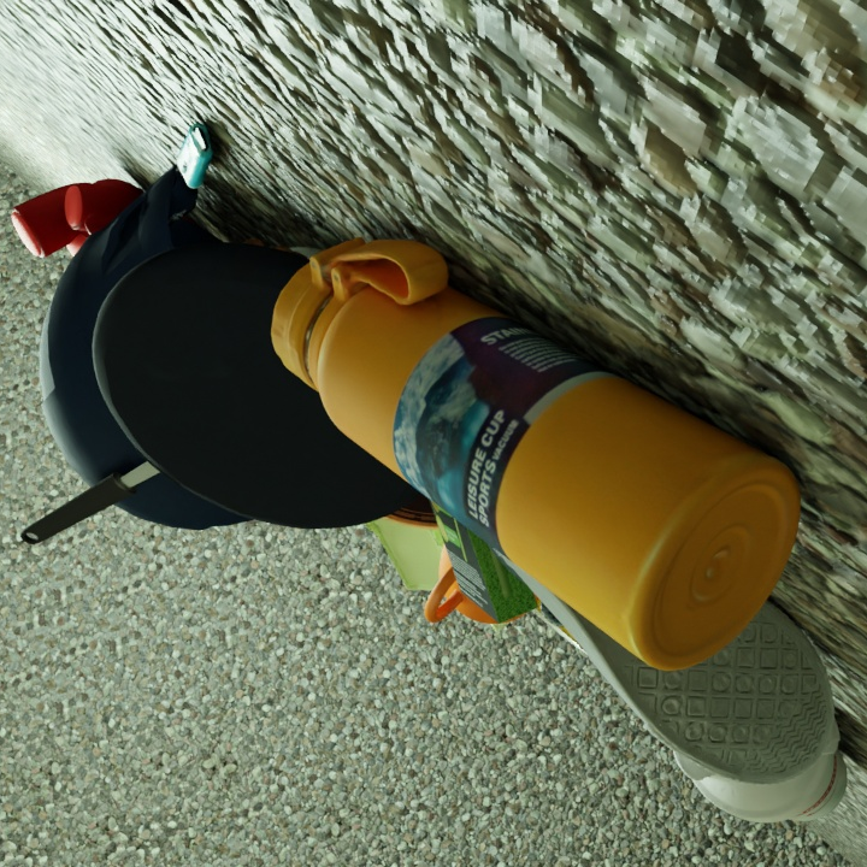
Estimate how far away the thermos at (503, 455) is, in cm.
41.7
